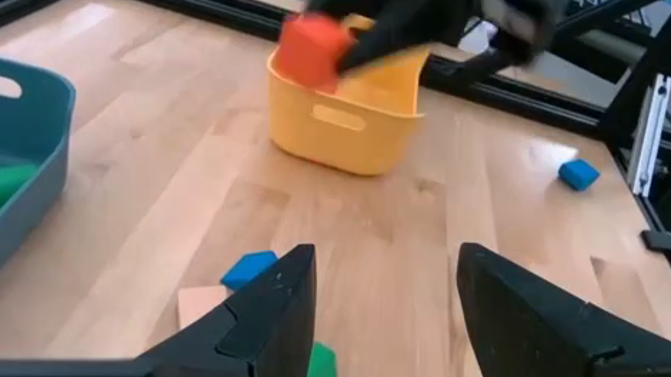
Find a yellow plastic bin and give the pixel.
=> (346,112)
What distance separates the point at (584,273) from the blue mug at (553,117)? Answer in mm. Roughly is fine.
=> can't see any blue mug
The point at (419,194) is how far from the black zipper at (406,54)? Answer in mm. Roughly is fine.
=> not in view
